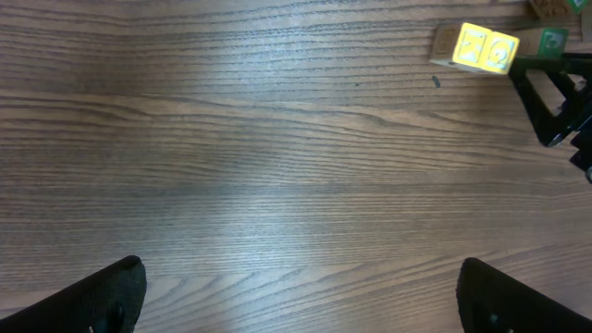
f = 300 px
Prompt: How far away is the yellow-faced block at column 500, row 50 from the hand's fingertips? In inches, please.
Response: 10.4 in

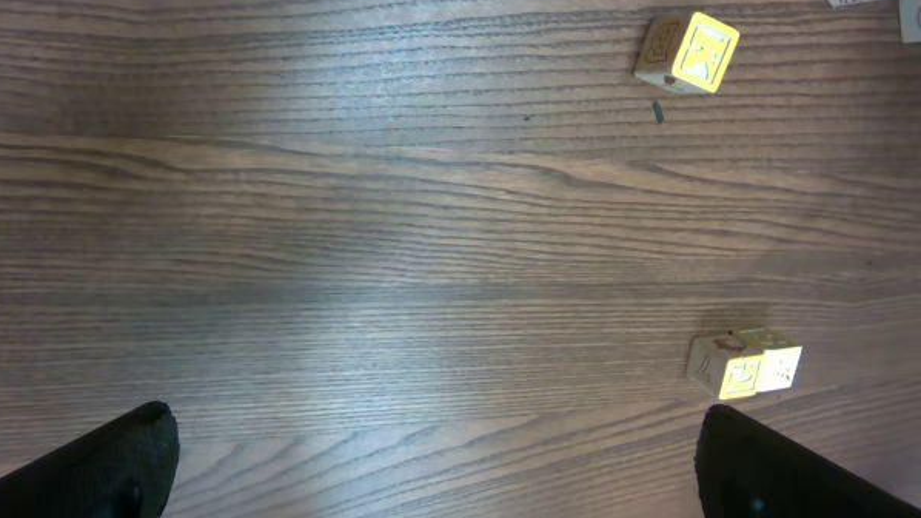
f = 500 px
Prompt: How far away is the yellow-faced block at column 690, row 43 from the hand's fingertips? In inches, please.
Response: 9.0 in

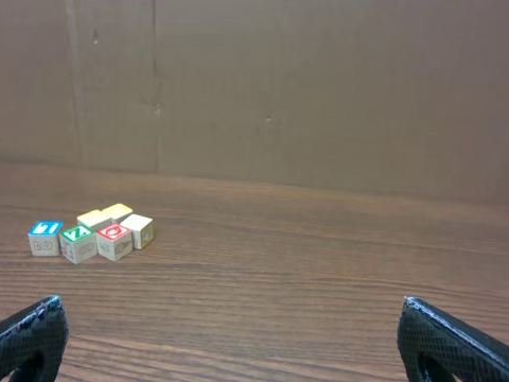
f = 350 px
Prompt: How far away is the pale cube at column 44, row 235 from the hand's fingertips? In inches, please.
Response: 14.5 in

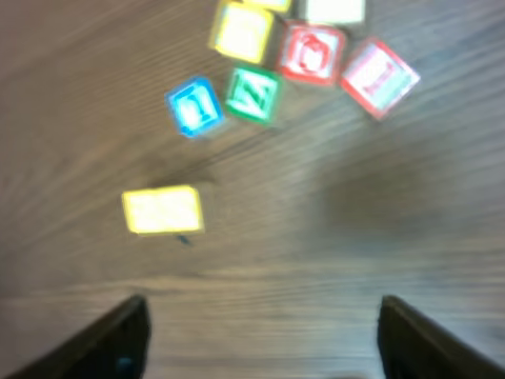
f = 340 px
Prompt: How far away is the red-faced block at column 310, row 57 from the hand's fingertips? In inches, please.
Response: 5.8 in

